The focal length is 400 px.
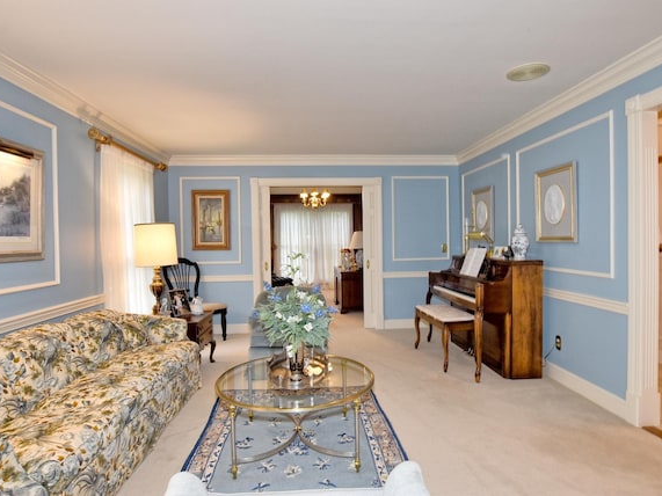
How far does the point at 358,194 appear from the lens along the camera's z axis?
959 cm

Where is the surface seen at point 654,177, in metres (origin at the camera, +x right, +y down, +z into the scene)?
(2.12, -0.46, 2.60)

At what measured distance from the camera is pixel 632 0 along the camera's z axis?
196cm

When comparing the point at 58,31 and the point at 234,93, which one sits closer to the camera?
the point at 58,31

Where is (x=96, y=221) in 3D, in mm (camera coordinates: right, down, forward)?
(-2090, -233, 3614)

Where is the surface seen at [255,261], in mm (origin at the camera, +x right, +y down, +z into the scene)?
(-1041, 184, 5564)

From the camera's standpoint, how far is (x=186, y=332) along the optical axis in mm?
3527

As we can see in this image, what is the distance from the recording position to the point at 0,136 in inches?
99.9

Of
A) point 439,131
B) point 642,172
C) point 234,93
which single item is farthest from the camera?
point 439,131

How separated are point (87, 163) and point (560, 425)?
4209mm

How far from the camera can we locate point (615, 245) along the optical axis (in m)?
2.84

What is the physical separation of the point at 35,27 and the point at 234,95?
132 centimetres

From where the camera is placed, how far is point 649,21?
2154 mm

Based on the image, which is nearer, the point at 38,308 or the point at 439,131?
the point at 38,308

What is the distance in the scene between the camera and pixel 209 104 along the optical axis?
135 inches

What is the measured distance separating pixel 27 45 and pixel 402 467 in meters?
2.98

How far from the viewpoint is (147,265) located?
3.77 meters

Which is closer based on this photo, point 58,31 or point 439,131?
point 58,31

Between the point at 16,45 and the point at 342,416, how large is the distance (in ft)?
10.3

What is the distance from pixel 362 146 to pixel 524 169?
6.31ft

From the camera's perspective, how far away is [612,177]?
9.36 ft

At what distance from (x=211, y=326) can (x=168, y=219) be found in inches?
75.9

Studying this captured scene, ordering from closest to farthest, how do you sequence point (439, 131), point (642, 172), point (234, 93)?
point (642, 172), point (234, 93), point (439, 131)
